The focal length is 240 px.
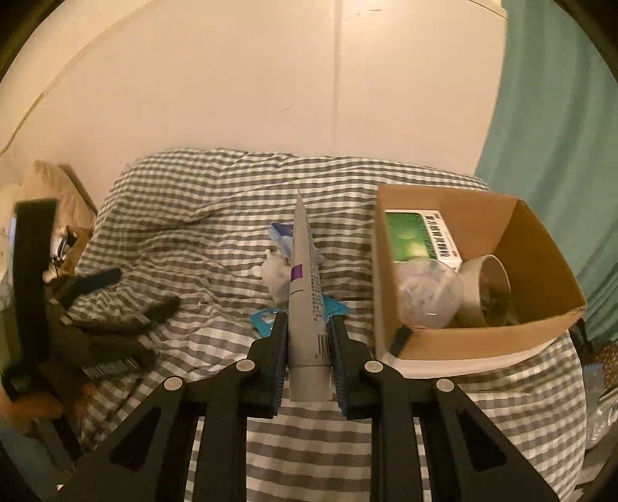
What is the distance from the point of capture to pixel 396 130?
1.244 feet

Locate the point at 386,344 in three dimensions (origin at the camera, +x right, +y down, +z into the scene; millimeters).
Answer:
(56, 62, 161)

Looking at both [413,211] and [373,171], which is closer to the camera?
[413,211]

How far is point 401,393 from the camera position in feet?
0.204

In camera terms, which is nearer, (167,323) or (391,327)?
(391,327)

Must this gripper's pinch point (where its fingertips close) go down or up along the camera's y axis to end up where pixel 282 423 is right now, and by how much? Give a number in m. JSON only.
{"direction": "down", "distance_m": 0.084}

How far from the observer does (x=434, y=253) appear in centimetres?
20.1

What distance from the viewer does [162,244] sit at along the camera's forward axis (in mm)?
351

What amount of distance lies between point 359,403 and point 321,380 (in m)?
0.035

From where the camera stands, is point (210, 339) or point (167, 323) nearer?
point (210, 339)

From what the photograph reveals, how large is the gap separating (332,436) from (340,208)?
0.302 metres

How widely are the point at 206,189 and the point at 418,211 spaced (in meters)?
0.360

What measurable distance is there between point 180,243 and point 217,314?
0.639ft

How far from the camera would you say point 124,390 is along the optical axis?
155mm

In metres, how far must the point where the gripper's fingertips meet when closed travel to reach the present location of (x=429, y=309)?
0.095

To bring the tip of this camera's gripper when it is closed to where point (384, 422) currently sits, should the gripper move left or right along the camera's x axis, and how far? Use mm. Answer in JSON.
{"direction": "right", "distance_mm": 19}

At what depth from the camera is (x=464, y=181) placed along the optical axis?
1.242ft

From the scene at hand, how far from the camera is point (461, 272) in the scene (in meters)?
0.193

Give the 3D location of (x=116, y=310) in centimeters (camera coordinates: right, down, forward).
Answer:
(-25.4, 6.7, 23.1)

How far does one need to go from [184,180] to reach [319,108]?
0.285 meters

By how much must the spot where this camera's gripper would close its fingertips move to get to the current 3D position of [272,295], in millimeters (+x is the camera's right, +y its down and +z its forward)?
(-47, 8, 158)

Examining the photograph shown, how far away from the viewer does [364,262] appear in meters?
0.306

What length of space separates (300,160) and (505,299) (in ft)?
1.283

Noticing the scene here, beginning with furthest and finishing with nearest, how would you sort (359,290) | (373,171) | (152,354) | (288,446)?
(373,171), (359,290), (152,354), (288,446)

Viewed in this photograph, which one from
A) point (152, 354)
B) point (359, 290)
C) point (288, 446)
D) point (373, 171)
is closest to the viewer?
point (288, 446)

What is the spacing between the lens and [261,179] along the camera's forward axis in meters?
0.402

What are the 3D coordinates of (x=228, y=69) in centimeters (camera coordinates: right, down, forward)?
(-14.9, -34.6, 31.4)
